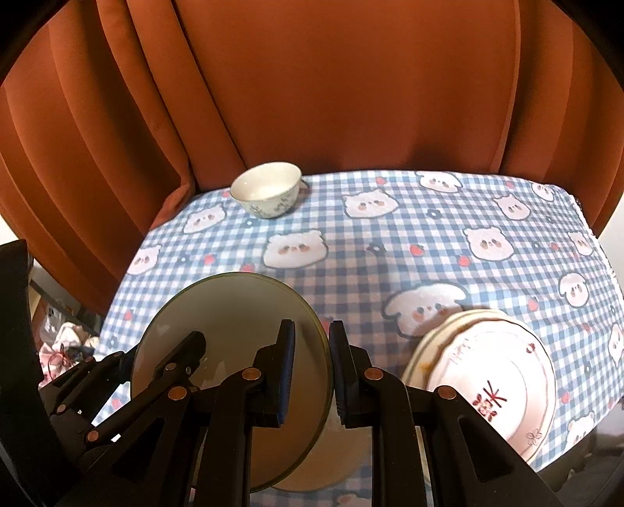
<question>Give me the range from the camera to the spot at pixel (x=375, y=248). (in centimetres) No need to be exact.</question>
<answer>Seen from the camera, the spot at pixel (x=375, y=248) lies at a depth of 35 cm.</answer>
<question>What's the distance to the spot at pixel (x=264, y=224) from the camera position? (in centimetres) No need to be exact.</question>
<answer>Seen from the camera, the spot at pixel (x=264, y=224) lies at a depth of 42 cm.</answer>
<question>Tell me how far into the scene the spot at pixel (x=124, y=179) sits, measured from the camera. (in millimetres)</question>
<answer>From where the picture was taken, the spot at pixel (x=124, y=179) is about 424 mm away.</answer>
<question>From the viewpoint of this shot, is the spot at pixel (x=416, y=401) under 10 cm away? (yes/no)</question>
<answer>Yes.</answer>
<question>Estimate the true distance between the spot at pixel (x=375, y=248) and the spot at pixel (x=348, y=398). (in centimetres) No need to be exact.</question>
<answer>The spot at pixel (x=375, y=248) and the spot at pixel (x=348, y=398) are 31 cm apart.</answer>
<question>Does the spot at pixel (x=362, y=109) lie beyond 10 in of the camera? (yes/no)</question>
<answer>Yes.</answer>
